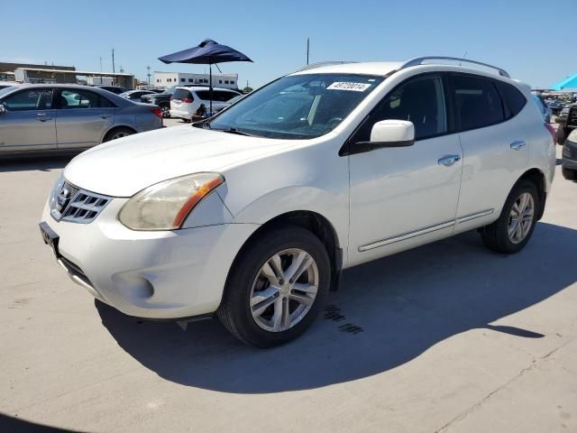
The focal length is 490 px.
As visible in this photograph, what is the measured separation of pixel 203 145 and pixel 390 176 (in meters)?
1.26

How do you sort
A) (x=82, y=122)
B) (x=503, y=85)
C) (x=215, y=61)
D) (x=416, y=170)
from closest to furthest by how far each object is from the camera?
1. (x=416, y=170)
2. (x=503, y=85)
3. (x=82, y=122)
4. (x=215, y=61)

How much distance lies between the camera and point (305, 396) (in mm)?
2555

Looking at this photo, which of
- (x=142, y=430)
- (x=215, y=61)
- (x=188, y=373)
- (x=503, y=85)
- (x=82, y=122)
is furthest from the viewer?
(x=215, y=61)

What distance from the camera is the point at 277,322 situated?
9.75 feet

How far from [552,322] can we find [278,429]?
87.8 inches

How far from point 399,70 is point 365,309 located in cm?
175

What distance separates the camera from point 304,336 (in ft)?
10.3

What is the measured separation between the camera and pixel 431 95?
3807mm

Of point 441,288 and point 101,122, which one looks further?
point 101,122

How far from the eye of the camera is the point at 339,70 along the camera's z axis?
3859 mm

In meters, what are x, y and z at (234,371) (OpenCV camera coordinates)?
(-0.30, 0.87, 2.77)

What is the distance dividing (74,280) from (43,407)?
2.19 ft

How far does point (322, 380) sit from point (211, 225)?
1040 millimetres

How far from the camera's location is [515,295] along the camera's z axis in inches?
153

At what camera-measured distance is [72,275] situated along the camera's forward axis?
275 centimetres

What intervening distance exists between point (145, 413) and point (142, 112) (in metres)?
8.17

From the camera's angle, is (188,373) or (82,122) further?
(82,122)

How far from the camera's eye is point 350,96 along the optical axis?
3.45 metres

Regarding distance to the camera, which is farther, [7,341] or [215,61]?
[215,61]

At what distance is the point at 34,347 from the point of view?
115 inches

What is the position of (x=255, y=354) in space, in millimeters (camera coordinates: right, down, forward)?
(-196, 821, 2939)

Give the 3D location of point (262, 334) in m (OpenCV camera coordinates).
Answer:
(-0.15, 0.69, 2.89)
